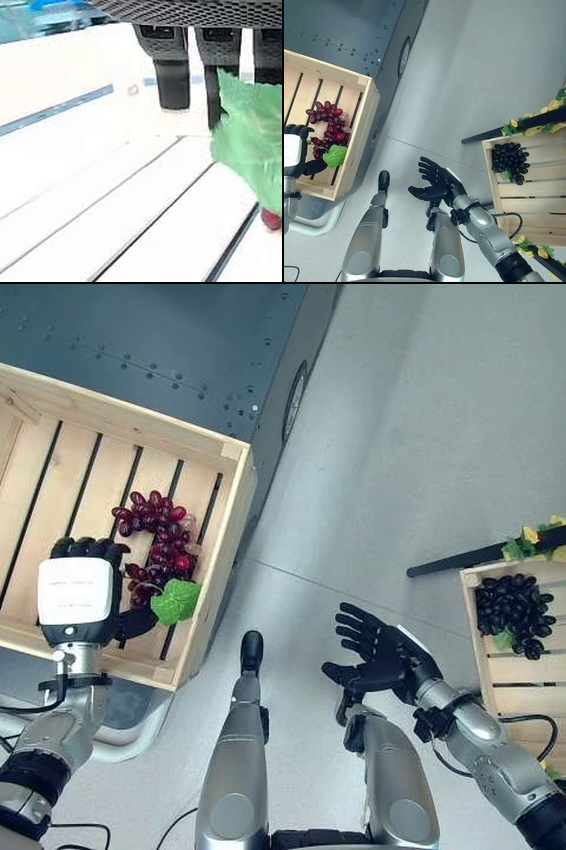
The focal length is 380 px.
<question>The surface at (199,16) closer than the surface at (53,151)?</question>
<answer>yes</answer>
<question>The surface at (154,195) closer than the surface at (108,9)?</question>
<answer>no</answer>
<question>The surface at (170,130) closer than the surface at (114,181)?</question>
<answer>no</answer>
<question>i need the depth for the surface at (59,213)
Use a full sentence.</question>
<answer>Measured from the camera, the surface at (59,213) is 328 mm away.</answer>
